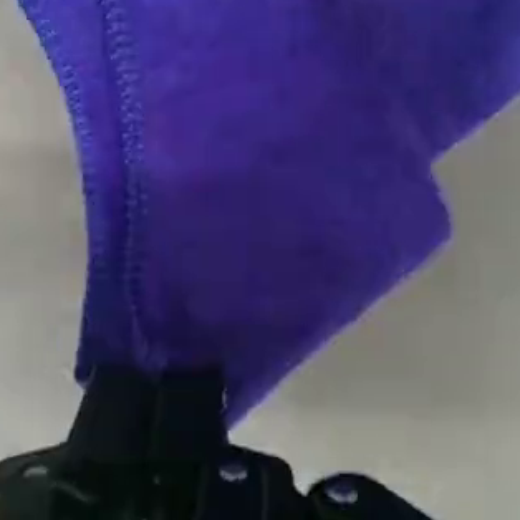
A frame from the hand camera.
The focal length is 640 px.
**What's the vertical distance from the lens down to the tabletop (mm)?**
194 millimetres

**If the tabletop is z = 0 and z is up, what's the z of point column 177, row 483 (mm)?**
131 millimetres

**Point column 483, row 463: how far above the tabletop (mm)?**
0 millimetres

